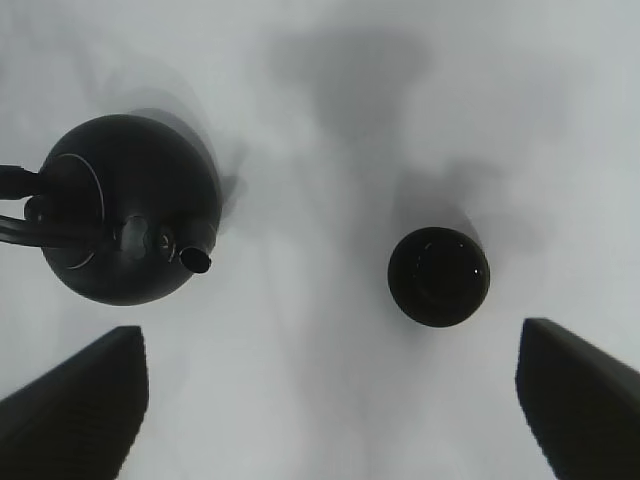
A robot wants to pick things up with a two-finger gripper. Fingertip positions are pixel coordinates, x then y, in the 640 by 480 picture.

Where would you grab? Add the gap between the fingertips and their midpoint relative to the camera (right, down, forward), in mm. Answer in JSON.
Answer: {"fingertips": [[415, 212], [469, 337]], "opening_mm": 77, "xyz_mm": [70, 29, 289]}

